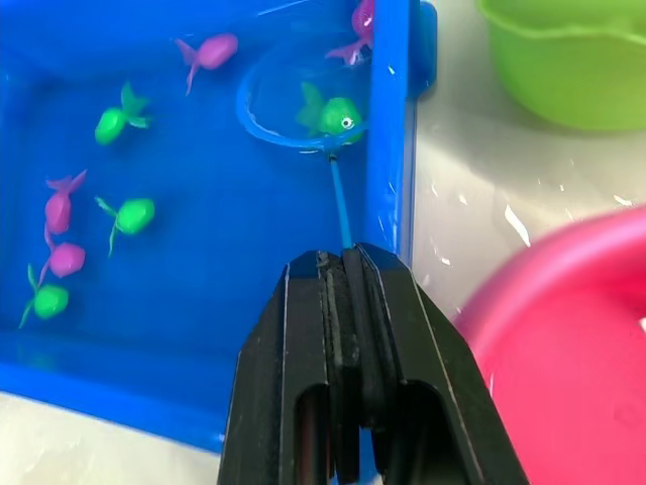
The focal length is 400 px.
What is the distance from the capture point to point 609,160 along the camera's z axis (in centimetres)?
15.5

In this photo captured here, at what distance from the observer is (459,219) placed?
0.174 meters

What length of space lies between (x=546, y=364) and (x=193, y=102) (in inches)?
8.29

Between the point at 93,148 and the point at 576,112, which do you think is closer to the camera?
the point at 576,112

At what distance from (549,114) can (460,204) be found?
0.168 feet

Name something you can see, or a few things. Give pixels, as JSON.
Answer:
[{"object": "net", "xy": [302, 102]}]

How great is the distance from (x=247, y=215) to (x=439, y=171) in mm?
93

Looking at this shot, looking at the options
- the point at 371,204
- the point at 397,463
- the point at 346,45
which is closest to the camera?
the point at 397,463

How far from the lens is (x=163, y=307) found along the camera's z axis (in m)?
0.202

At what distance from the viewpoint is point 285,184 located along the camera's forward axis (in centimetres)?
18.9

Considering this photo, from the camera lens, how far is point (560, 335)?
143 millimetres

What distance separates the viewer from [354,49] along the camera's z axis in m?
0.187

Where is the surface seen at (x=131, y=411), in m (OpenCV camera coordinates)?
(-0.060, 0.054, 0.122)

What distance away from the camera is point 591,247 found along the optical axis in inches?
4.48

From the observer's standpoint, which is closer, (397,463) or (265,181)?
(397,463)

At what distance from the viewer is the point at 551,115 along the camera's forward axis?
16.4cm

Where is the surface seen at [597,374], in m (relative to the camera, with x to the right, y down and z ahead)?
(0.097, 0.048, 0.139)

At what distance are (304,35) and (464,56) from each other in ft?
0.261
